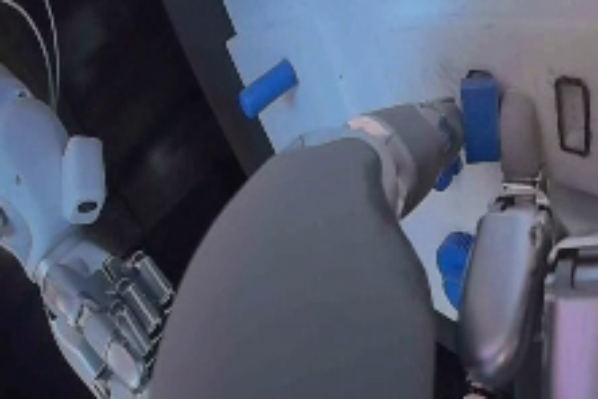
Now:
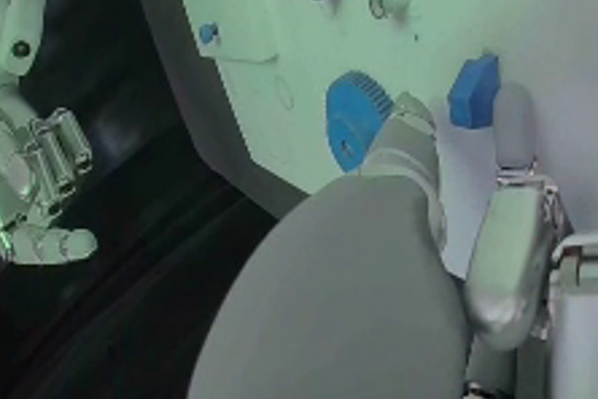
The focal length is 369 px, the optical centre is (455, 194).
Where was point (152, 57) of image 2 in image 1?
[199, 96]
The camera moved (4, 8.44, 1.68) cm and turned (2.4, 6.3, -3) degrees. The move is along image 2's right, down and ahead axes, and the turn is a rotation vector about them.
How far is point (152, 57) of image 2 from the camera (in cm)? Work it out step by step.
Same point in image 1: (199, 96)
Lens distortion: too large to triangulate
Estimated depth ≈ 85.6 cm
